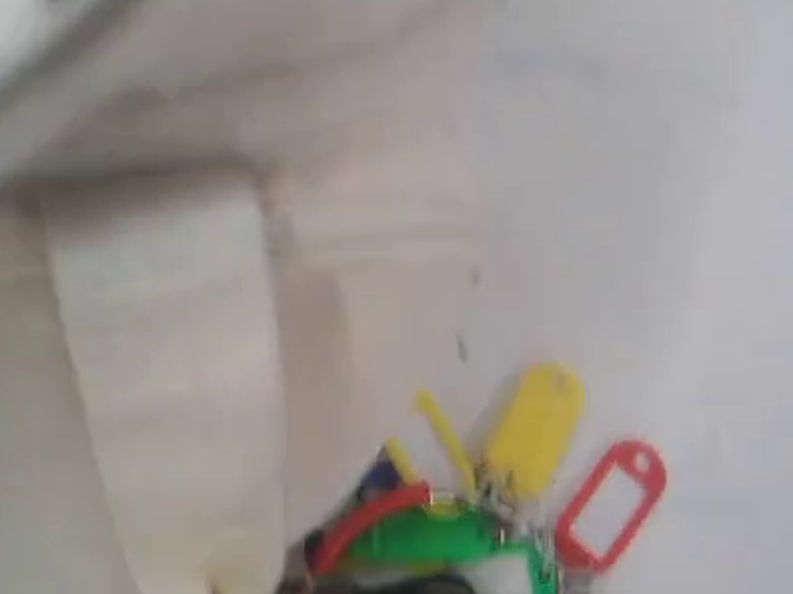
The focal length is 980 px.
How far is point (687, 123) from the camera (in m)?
0.375
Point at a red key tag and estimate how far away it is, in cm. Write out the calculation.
Location: (613, 503)
Edge pixels: (570, 564), (652, 448)
Size in the image = sqrt((652 - 570)**2 + (564 - 448)**2) = 142 px
True size ~ 5.1 cm
Depth = focal length * true size / size in the image = 980 * 5.1 / 142 = 35.2 cm
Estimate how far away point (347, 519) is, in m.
0.310
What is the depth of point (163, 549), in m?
0.246
